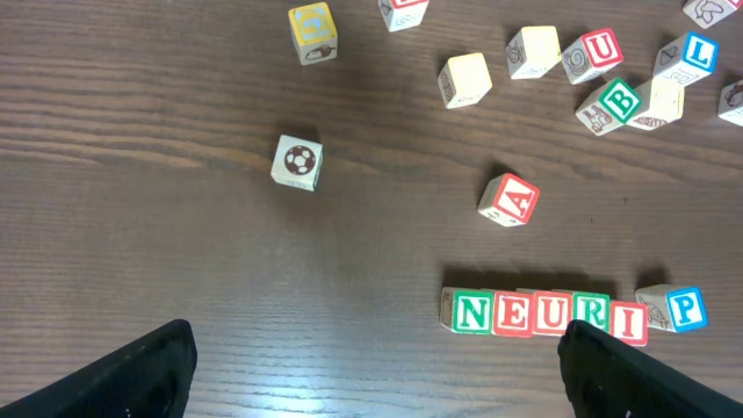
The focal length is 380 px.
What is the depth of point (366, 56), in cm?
31.3
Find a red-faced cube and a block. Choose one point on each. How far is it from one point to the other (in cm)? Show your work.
Red-faced cube: at (628, 312), depth ≈ 27.8 cm
Block: at (314, 53), depth ≈ 29.1 cm
Gap in the image plane ≈ 30.7 cm
Depth gap = 29.1 − 27.8 = 1.3 cm
Straight-line distance = √(gap in the image plane² + depth gap²) = √(30.7² + 1.3²) = 30.7 cm
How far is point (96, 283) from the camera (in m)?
0.266
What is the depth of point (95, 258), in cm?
26.8
